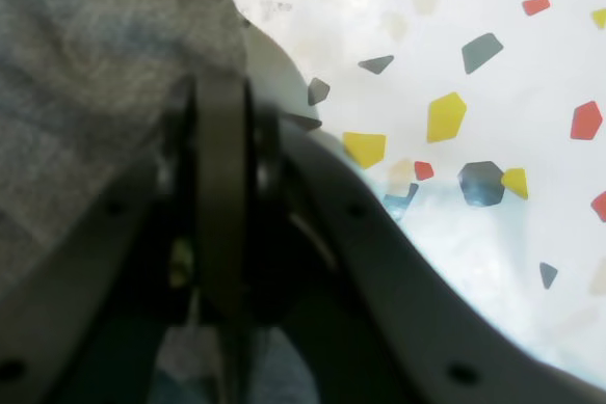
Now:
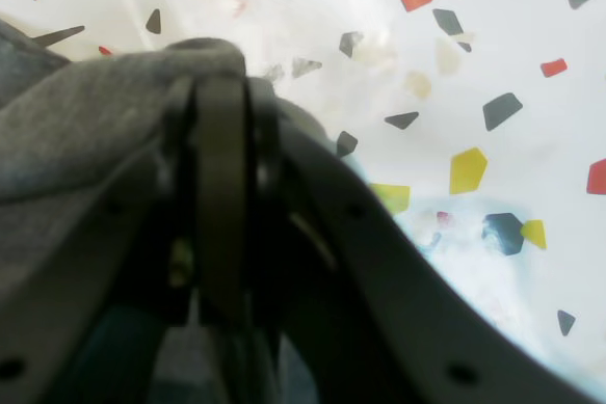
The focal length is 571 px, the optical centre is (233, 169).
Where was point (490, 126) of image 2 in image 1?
[469, 69]
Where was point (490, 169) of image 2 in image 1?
[469, 115]
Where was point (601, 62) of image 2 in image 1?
out of view
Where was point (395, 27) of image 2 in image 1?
out of view
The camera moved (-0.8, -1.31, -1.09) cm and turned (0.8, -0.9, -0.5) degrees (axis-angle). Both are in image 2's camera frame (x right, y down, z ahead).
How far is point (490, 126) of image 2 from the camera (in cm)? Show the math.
Same point in image 1: (469, 69)
Lens distortion: small
With the camera's turn undone = (469, 69) rotated by (-0.8, 0.9, 0.5) degrees = (480, 79)
Shift in y = 79 - 126 = -47 px
Pixels from centre = 79 - 169 = -90 px
Depth = (focal length * move down - pixels from centre * move ahead) / shift = (571 * (-1.31) - (-90) * (-1.09)) / (-47) = (-748.01 - 98.1) / (-47) = -846.11 / (-47) = 18.0 cm
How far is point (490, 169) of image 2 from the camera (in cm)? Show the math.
Same point in image 1: (469, 115)
Lens distortion: small
With the camera's turn undone = (469, 115) rotated by (-0.8, 0.9, 0.5) degrees = (480, 125)
Shift in y = 125 - 169 = -44 px
Pixels from centre = 125 - 169 = -44 px
Depth = (focal length * move down - pixels from centre * move ahead) / shift = (571 * (-1.31) - (-44) * (-1.09)) / (-44) = (-748.01 - 47.96) / (-44) = -795.97 / (-44) = 18.1 cm
